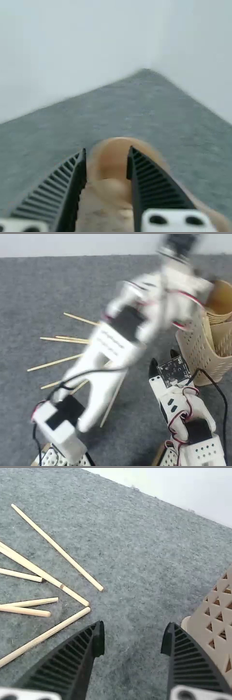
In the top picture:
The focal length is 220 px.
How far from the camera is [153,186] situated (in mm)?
92

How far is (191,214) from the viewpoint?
0.075 m

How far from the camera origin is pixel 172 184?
92 millimetres

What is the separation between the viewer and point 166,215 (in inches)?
2.91

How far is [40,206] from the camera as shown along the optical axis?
0.079 meters

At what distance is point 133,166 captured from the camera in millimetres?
109
